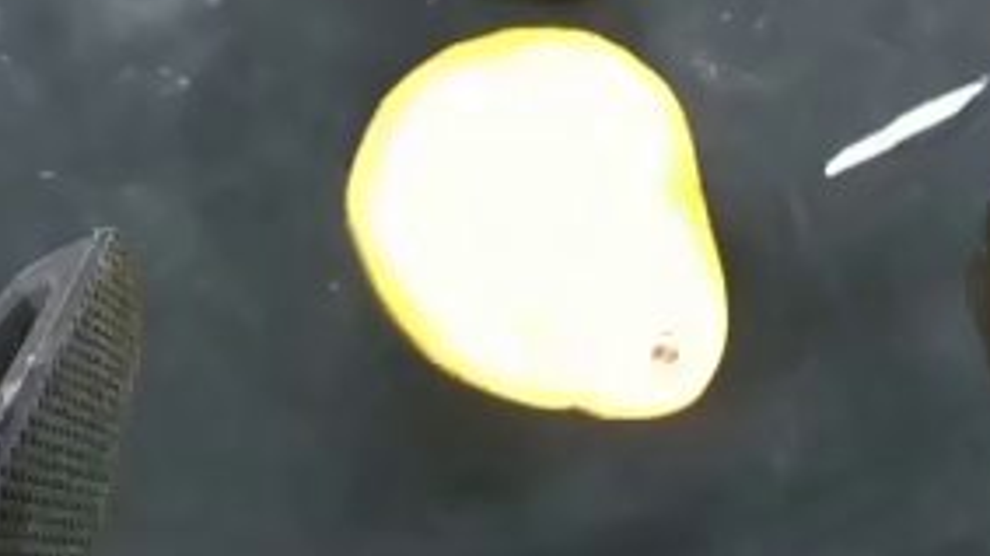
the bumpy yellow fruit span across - 6.3 centimeters
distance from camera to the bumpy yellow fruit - 18.6 centimeters
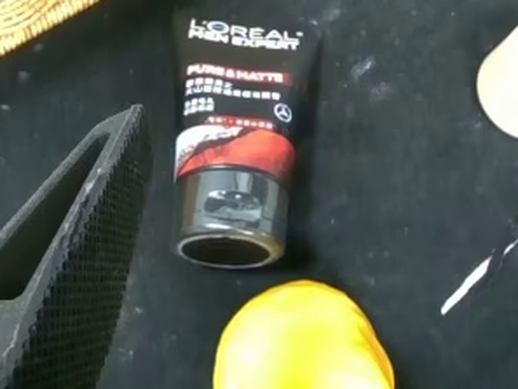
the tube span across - 5.0 centimeters
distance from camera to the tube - 27.1 centimeters
